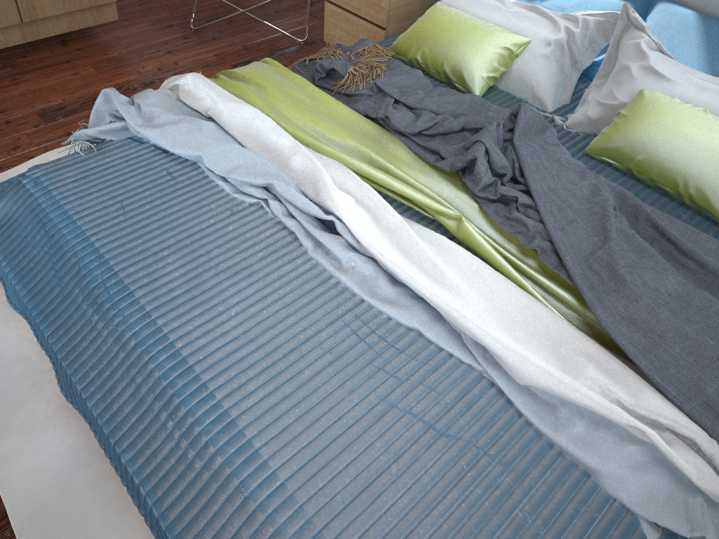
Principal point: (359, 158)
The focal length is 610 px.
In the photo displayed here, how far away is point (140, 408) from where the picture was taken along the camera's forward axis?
1264mm

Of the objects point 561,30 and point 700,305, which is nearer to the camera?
point 700,305

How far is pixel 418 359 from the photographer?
1.34 metres

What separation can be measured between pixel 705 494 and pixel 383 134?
1187mm

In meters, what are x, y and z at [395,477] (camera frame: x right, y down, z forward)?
(0.07, 0.59, 1.13)

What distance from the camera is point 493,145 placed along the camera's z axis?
1.67 metres

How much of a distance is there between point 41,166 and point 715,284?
1830mm

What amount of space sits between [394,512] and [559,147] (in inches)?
43.5

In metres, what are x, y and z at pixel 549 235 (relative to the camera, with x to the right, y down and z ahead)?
(0.47, 0.19, 1.51)

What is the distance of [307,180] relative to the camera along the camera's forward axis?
5.69 ft

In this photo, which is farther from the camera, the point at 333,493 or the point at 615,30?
the point at 615,30

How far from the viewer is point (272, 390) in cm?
126

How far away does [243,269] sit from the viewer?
1.52 meters

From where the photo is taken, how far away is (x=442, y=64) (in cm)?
228

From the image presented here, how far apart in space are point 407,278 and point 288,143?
0.63 metres

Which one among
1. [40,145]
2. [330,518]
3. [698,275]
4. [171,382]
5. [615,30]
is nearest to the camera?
[330,518]

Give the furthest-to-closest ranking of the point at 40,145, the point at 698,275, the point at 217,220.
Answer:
the point at 40,145 > the point at 217,220 > the point at 698,275

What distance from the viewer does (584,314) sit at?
4.58 feet

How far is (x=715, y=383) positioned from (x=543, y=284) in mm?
396

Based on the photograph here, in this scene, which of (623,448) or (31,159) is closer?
(623,448)

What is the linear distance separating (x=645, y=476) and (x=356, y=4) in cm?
227

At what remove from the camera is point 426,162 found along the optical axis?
1799 millimetres

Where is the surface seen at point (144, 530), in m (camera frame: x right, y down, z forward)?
(-0.45, 0.79, 1.29)
